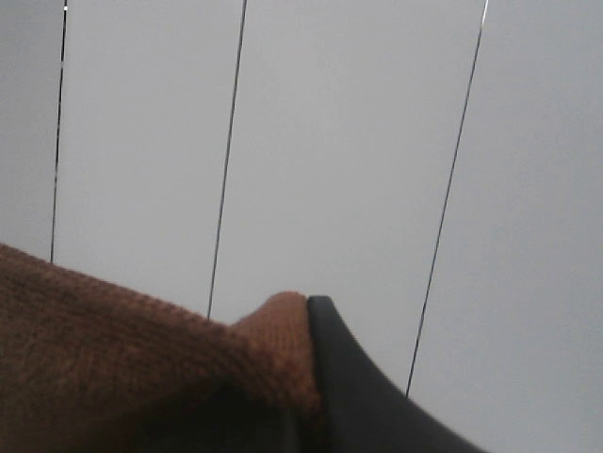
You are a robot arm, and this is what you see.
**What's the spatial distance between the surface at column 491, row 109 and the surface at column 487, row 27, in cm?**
Approximately 11.2 cm.

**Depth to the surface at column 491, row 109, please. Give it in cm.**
Approximately 68.2 cm.

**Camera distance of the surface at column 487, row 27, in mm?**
Approximately 660 mm.

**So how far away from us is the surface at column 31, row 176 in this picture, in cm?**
Approximately 84.6 cm.

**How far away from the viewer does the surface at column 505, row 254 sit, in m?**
Approximately 0.724 m.

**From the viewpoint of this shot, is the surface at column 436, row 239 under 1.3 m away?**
Yes.

